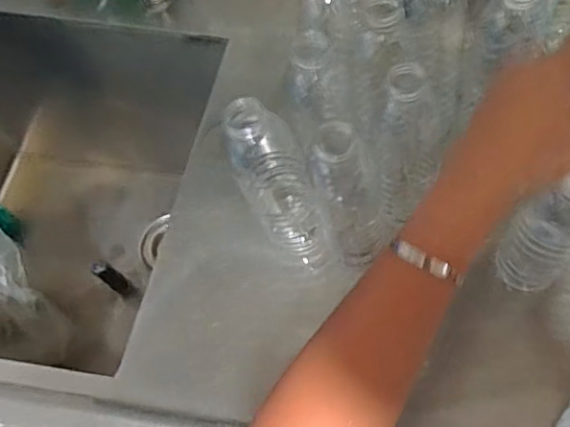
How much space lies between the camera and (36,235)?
43.29 inches

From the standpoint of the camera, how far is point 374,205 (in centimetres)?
55.0

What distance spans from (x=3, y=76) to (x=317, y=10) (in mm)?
769

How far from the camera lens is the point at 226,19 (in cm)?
75.8

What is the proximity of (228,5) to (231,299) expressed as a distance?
0.402m

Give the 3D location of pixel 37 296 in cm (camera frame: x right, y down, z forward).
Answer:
(-32.2, 11.9, 80.0)

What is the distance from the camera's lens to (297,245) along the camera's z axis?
0.590 metres

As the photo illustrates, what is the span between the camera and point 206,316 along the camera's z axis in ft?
1.898

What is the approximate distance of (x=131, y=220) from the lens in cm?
107.8

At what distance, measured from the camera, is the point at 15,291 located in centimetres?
78.2

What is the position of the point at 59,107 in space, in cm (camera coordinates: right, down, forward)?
(-39.5, -17.9, 113.6)

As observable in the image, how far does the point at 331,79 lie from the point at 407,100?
11.1 centimetres

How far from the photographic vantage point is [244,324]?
56.8cm

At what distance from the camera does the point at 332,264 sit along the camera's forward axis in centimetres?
59.0

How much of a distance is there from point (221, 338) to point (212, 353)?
18 millimetres

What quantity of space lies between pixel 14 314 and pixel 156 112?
42.9cm

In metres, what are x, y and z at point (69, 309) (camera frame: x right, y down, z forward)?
(-0.363, 0.175, 1.024)
